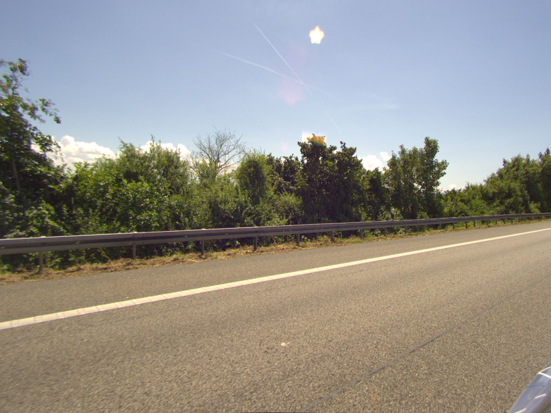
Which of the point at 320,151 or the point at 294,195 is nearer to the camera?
the point at 294,195

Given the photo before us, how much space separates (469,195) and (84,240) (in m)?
33.2

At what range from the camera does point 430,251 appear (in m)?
10.7

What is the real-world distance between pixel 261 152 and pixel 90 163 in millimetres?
7088

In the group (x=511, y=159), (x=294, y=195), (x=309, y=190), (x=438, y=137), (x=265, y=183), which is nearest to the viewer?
(x=265, y=183)

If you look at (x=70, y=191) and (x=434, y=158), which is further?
(x=434, y=158)

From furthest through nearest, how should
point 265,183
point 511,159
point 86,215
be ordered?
point 511,159, point 265,183, point 86,215

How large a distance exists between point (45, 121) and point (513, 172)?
44591 mm

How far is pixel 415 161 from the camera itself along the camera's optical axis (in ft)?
80.7

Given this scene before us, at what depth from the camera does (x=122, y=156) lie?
39.3ft

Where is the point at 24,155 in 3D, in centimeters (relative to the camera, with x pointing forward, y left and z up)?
(1000, 735, 145)

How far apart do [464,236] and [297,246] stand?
865 cm

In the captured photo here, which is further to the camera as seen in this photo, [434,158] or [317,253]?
[434,158]

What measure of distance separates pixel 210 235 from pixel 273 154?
361 inches

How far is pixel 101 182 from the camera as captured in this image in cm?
1096

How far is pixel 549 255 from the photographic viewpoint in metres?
9.78

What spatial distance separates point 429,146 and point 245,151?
16.0 metres

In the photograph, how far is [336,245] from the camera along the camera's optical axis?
12.3 m

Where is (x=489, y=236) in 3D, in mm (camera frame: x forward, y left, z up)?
(15396, -9606, -1303)

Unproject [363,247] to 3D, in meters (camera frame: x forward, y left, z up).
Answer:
(11.80, -3.03, -1.35)

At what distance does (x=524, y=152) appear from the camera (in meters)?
47.7

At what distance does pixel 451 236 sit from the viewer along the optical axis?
609 inches

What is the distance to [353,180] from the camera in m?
19.8
